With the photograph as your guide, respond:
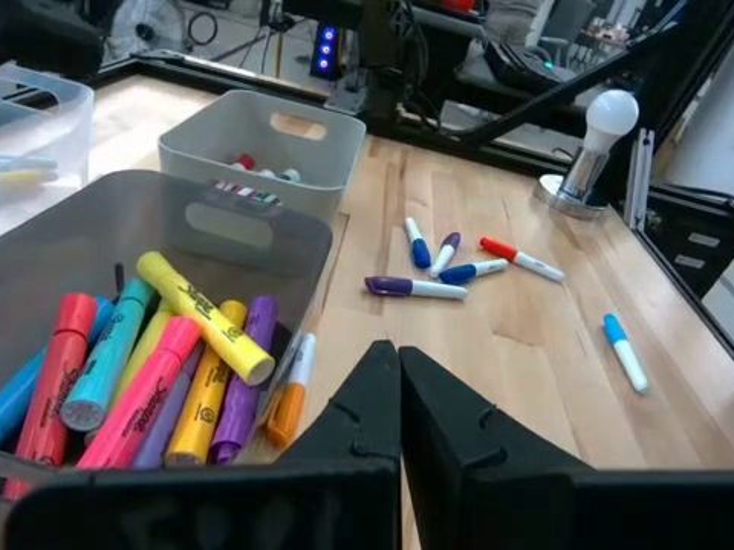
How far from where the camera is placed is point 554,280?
0.531 metres

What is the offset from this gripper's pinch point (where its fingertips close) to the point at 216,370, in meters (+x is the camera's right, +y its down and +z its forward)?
(-0.092, 0.033, 0.163)

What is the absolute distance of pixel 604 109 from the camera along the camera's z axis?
27.03 inches

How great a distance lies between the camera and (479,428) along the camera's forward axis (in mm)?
69

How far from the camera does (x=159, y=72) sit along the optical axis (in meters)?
0.810

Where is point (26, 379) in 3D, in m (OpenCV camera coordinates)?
(-0.167, 0.051, 0.237)

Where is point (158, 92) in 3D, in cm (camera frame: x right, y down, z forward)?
(-32.0, -27.9, 74.9)

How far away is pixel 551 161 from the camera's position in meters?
0.847

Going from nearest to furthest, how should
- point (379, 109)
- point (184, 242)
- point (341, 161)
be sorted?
point (184, 242) < point (341, 161) < point (379, 109)

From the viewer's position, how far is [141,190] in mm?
315

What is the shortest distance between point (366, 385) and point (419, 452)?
0.047 ft

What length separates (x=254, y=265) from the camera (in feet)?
1.134

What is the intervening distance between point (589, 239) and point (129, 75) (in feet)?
2.415

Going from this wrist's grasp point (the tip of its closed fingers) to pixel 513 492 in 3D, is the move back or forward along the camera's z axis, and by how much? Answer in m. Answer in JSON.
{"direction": "back", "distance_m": 0.061}

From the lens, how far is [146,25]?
3.538 meters

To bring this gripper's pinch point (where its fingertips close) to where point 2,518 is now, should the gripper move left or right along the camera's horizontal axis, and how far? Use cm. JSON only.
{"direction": "left", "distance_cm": 14.9}

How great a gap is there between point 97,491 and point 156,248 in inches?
12.92

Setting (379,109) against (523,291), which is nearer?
(523,291)

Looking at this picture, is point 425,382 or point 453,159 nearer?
point 425,382

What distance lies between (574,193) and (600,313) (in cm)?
31.0

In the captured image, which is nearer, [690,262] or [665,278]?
[665,278]

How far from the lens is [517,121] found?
79.7cm

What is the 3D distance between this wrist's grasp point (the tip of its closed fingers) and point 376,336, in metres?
0.271

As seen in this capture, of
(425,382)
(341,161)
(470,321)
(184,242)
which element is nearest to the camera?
(425,382)

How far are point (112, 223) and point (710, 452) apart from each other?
1.466ft

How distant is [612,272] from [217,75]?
2.312 feet

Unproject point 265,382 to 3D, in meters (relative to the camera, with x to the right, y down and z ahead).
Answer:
(-0.058, 0.061, 0.278)
